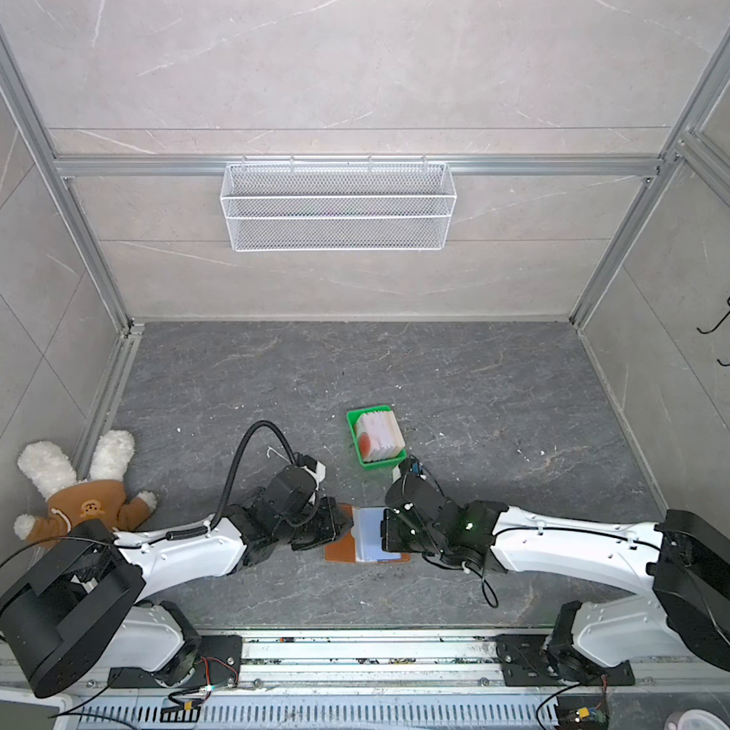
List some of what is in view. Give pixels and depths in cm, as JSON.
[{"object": "stack of cards in bin", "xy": [379, 435], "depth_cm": 96.2}, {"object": "green plastic card bin", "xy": [353, 415], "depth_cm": 100.1}, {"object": "white teddy bear brown shirt", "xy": [69, 499], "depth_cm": 84.7}, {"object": "aluminium front rail", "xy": [315, 662], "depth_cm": 76.1}]
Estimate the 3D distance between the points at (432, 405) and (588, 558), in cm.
58.3
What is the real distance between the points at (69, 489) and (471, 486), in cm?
75.3
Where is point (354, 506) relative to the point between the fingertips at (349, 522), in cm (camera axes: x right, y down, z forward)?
1.1, -1.2, 5.7
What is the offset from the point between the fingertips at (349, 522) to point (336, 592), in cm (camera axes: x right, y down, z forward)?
-2.4, 10.9, -3.0
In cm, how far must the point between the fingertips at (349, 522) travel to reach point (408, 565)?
12.8
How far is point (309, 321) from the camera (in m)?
1.24
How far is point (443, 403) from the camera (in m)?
1.07
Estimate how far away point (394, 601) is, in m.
0.81
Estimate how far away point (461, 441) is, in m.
1.01
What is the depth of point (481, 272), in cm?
116.4
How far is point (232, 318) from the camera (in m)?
1.26
